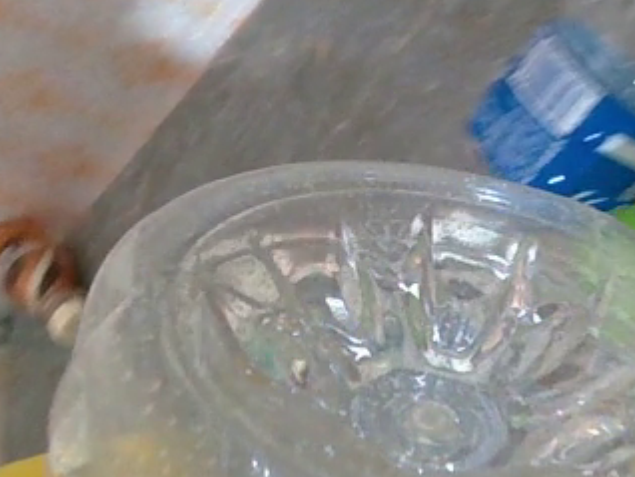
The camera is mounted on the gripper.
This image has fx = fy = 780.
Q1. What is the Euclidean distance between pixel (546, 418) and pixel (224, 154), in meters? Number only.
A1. 0.463

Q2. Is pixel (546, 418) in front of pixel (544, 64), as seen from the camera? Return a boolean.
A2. true

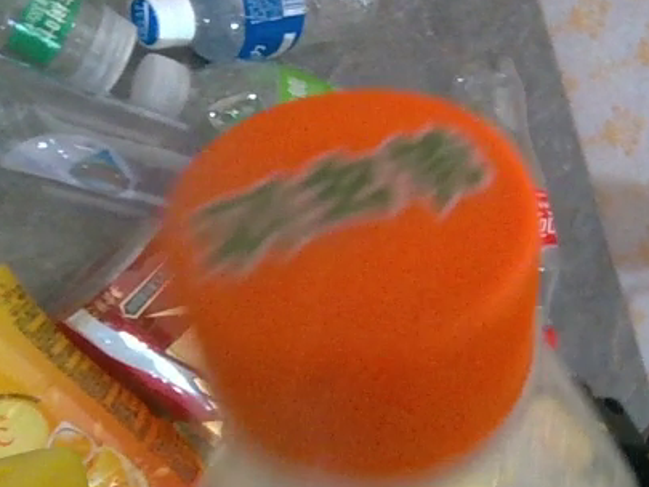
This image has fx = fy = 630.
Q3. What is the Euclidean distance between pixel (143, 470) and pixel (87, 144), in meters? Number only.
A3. 0.138

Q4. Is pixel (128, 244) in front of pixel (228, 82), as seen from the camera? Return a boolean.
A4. true

